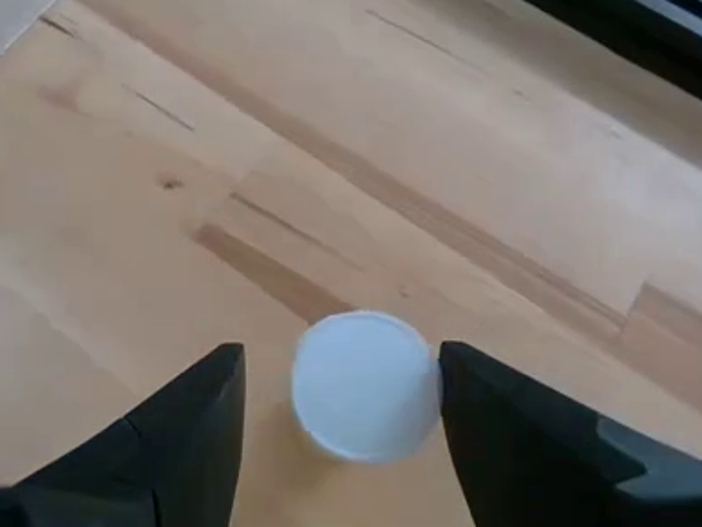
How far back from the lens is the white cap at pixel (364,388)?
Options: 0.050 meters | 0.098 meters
0.098 meters
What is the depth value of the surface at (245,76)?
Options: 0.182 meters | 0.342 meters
0.182 meters
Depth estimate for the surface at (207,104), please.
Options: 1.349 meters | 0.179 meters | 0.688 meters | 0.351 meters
0.179 meters
